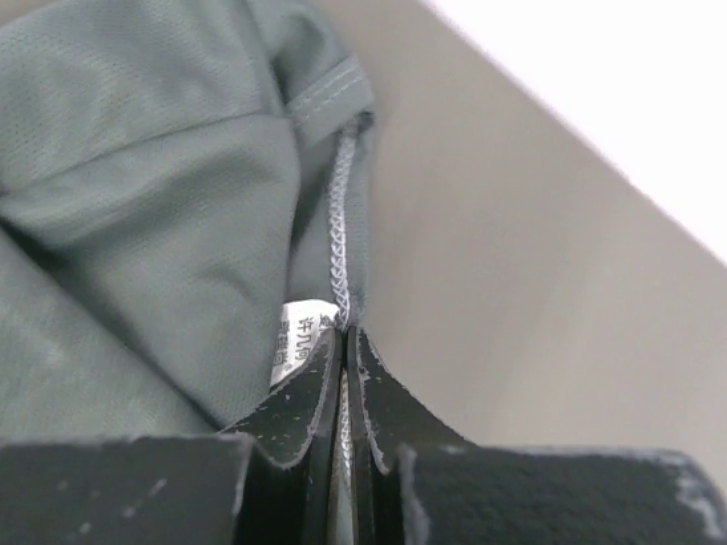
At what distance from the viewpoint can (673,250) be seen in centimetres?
22.1

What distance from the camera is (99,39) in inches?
4.92

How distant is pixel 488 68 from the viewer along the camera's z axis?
0.573 feet

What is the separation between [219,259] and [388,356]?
0.06 m

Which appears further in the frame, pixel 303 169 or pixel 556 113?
pixel 556 113

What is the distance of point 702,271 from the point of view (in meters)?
0.23

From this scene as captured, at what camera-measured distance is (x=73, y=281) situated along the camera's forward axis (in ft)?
0.46

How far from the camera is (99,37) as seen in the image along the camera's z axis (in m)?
0.12

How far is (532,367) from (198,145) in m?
0.14

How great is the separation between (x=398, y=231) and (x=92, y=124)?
0.09m

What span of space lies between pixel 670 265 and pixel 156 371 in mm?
206

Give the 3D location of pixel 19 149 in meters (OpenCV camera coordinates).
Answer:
(-0.084, -0.030, 0.125)

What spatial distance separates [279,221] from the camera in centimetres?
14.3

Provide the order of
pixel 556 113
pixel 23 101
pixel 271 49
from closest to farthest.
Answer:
pixel 23 101 < pixel 271 49 < pixel 556 113

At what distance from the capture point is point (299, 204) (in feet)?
0.50

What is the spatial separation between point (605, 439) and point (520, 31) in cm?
16.0

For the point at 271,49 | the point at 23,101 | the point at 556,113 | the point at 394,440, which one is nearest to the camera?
the point at 394,440

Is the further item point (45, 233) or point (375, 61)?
point (375, 61)

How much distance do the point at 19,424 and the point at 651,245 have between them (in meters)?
0.23

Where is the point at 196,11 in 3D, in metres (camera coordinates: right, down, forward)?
(-0.044, -0.069, 0.136)

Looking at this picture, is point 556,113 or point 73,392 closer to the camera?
point 73,392

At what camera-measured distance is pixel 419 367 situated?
0.563ft

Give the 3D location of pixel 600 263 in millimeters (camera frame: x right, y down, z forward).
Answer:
(92, -3, 203)
